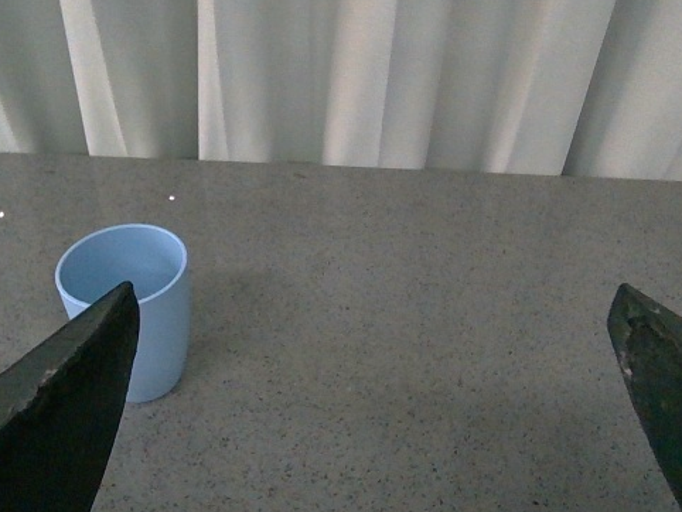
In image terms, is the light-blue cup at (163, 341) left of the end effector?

yes

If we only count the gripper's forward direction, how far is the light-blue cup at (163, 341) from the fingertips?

The light-blue cup at (163, 341) is 180 mm ahead.

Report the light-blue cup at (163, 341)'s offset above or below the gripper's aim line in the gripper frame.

You'd move 193 mm down.

